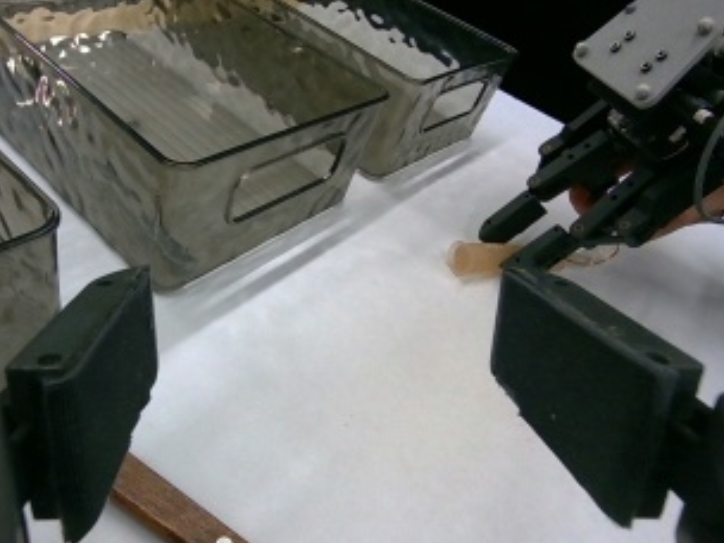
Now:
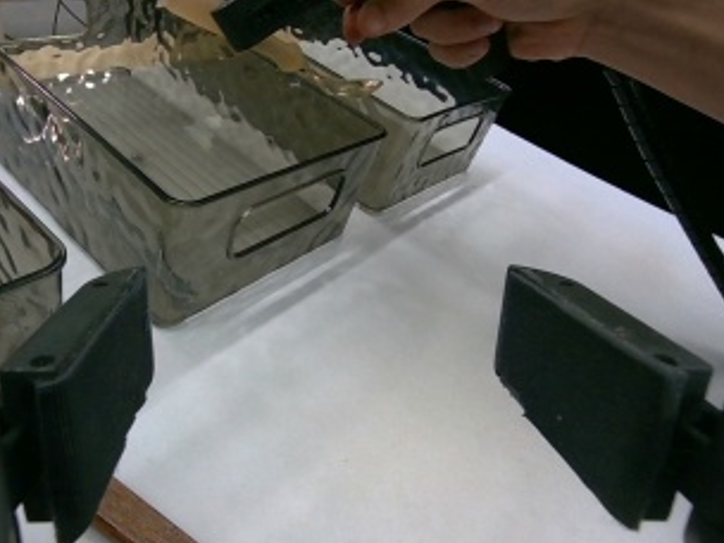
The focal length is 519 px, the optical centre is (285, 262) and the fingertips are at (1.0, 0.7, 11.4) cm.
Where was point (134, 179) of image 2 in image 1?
[130, 141]
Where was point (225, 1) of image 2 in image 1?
out of view
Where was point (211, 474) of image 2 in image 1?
[212, 437]
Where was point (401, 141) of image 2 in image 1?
[403, 105]
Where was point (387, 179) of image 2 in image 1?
[388, 145]
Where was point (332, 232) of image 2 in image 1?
[332, 198]
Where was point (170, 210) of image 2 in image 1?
[166, 173]
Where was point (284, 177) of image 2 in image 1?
[283, 139]
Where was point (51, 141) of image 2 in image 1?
[44, 104]
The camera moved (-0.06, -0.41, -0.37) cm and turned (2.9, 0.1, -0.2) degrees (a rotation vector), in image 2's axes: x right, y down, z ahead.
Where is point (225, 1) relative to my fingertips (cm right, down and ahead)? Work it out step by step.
Same point in image 1: out of view, so can't triangulate
Estimated depth ~ 25.6 cm
Right of the camera = (x - centre x) * depth / focal length = (225 - 285) * 25.6 / 519 = -3.0 cm
Down from the camera = (y - centre y) * depth / focal length = (1 - 262) * 25.6 / 519 = -12.9 cm
Offset = (right, down, depth) - fingertips = (-3.0, -12.9, 25.6) - (1.0, 0.7, 11.4) = (-4.0, -13.6, 14.2) cm
Between the fingers? no
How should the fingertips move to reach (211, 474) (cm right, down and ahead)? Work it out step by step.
Same point in image 1: (212, 437)
Lens distortion: small
With the camera's turn undone = (212, 437) rotated by (-2.9, -0.1, 0.2) degrees = (209, 467)
Parallax in y = 467 - 474 = -7 px, too small to triangulate
Estimated depth ~ 20.4 cm
Right of the camera = (x - centre x) * depth / focal length = (211 - 285) * 20.4 / 519 = -2.9 cm
Down from the camera = (y - centre y) * depth / focal length = (474 - 262) * 20.4 / 519 = 8.3 cm
Offset = (right, down, depth) - fingertips = (-2.9, 8.3, 20.4) - (1.0, 0.7, 11.4) = (-3.9, 7.6, 9.0) cm
Between the fingers? no
